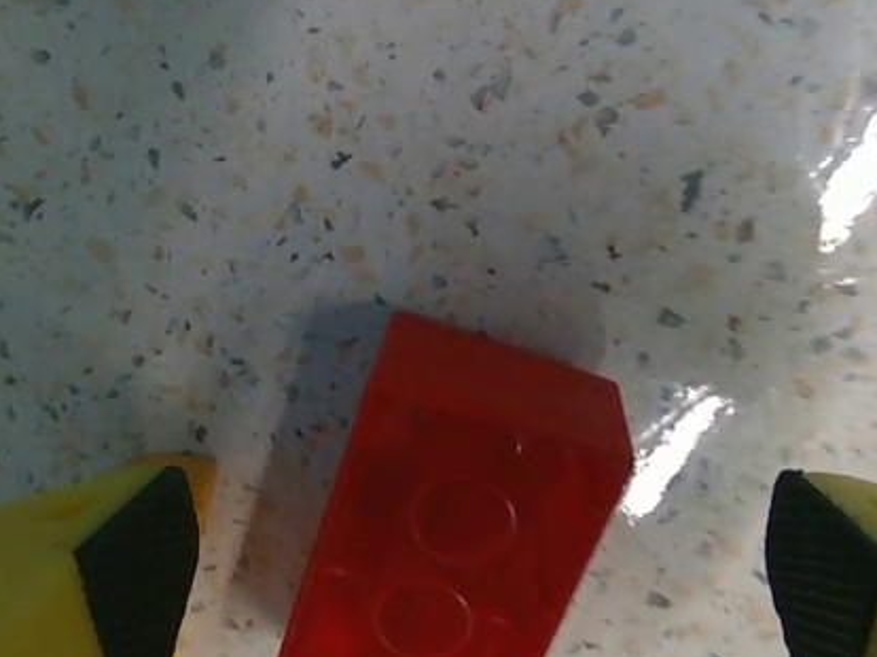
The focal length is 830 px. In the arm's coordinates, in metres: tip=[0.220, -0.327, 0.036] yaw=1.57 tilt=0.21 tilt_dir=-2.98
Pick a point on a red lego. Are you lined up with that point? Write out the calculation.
Red lego: at (486, 460)
Going straight down, the gripper lands at: (482, 500)
Offset right in the picture ≈ 0.000 m
Offset up in the picture ≈ 0.006 m
Picture right, in the arm's axes = (cos(yaw), sin(yaw)) = (cos(1.57), sin(1.57)) = (0.001, 1.000)
Picture up, in the arm's axes = (-sin(yaw), cos(yaw)) = (-1.000, 0.001)
Move = offset right * picture right + offset up * picture up = 0.000 * (0.001, 1.000) + 0.006 * (-1.000, 0.001) = (-0.006, 0.000) m
Goal = tip + move = (0.220, -0.327) + (-0.006, 0.000) = (0.214, -0.327) m
Distance to move = sqrt((-0.006)^2 + 0.000^2) = 0.006 m
Lined up (within 0.02 m)? 0.006 < 0.02, so yes
